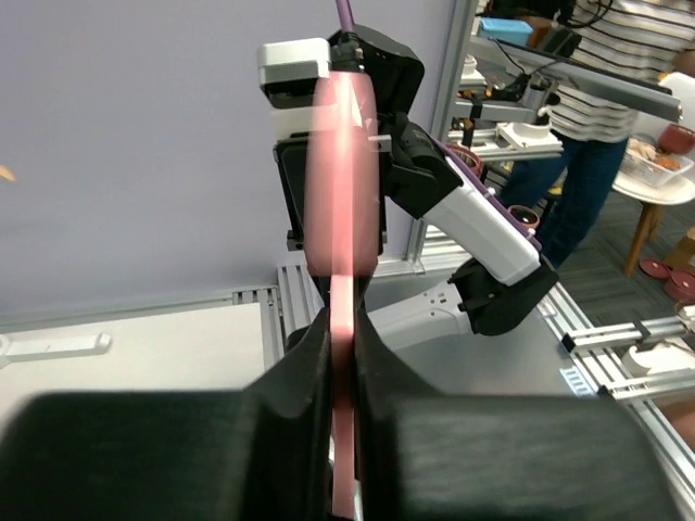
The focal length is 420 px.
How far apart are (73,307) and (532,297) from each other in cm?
83.6

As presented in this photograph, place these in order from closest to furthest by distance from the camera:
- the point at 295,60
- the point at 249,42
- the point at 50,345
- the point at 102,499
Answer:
the point at 102,499 < the point at 295,60 < the point at 249,42 < the point at 50,345

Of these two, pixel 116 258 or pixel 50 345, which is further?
pixel 116 258

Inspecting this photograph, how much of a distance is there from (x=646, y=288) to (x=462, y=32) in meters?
2.088

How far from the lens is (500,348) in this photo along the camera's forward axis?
773 mm

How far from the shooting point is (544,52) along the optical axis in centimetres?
74.8

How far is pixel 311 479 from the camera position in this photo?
6.0 cm

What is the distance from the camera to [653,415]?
2.306 ft

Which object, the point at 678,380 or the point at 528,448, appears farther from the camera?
the point at 678,380

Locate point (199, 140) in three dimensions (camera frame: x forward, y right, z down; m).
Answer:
(0.663, -0.236, -0.195)

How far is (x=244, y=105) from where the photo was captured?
2.097 ft

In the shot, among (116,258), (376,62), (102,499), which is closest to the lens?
(102,499)

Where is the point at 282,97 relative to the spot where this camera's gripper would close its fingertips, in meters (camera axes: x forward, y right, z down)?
(0.106, -0.038, -0.120)

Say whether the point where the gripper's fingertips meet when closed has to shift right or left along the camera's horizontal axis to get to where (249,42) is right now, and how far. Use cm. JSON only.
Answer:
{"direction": "left", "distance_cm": 13.6}

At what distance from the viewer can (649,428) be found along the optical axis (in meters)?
0.685

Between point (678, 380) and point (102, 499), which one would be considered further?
point (678, 380)

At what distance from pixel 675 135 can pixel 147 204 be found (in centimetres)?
204.7

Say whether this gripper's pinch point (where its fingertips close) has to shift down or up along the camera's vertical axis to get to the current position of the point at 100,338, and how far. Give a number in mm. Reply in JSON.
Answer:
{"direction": "down", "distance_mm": 109}

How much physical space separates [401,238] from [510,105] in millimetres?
332

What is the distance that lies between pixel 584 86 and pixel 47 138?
87.6cm

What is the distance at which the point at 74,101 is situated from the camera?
23.20 inches

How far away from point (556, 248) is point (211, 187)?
5.173 ft

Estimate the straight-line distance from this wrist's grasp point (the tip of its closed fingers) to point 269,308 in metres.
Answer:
0.714

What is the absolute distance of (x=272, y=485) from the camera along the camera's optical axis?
0.125 feet

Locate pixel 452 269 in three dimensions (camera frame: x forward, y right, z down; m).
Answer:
(0.921, 0.225, 0.012)

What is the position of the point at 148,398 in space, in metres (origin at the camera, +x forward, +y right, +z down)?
(0.034, -0.016, 0.011)

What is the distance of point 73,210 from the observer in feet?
2.301
